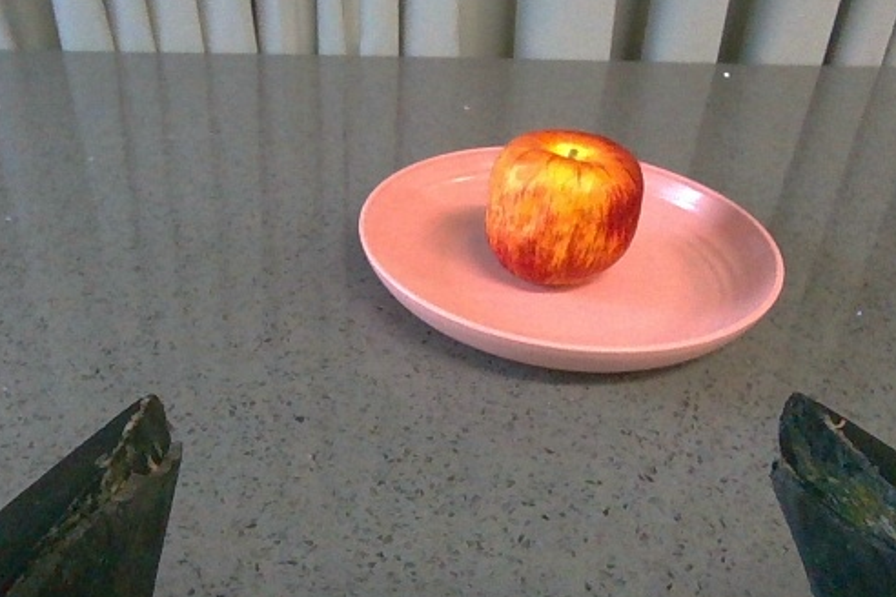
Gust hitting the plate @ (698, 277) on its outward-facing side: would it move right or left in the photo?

left

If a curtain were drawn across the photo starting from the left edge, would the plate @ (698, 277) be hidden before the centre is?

no

